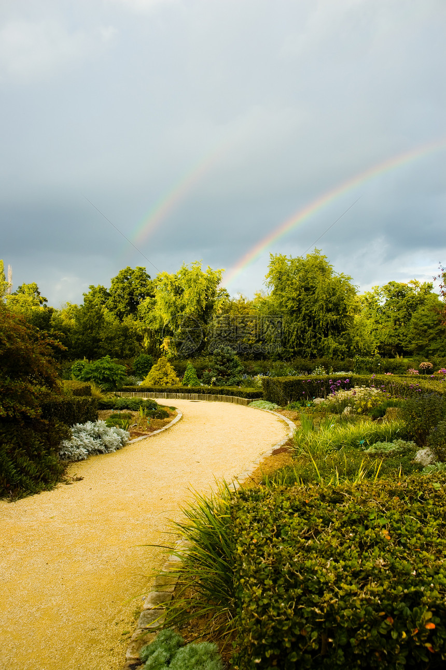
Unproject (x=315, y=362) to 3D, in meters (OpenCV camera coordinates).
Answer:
(4.24, 1.28, 17.97)

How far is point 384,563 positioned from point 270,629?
599 mm

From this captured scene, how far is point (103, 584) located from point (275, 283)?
2157 cm

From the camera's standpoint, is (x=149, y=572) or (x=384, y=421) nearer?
(x=149, y=572)

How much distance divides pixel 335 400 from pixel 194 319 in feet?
61.3

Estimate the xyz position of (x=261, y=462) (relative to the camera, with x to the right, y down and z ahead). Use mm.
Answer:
(575, 1895, 5805)

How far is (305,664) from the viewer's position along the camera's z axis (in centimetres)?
148

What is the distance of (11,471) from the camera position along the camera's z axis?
4.71m

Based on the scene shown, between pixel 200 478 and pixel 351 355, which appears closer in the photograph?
pixel 200 478

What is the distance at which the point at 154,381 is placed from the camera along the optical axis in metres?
19.2

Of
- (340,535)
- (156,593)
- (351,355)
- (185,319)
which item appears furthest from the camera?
(185,319)

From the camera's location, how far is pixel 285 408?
40.7 feet

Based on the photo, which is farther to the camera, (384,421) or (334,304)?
(334,304)

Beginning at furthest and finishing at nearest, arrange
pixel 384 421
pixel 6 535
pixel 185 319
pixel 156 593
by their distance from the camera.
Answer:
pixel 185 319 > pixel 384 421 > pixel 6 535 > pixel 156 593

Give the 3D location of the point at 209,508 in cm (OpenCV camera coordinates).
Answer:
(-10, 130, 292)

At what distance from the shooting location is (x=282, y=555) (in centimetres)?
174

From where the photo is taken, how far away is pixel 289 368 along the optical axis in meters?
17.6

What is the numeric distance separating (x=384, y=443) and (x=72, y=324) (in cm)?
2549

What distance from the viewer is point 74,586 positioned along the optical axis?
2.82m

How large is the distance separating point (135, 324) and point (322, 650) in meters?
33.9

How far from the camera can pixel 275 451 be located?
6.47m

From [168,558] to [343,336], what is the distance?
1942cm

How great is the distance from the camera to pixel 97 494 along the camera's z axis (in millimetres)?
4805
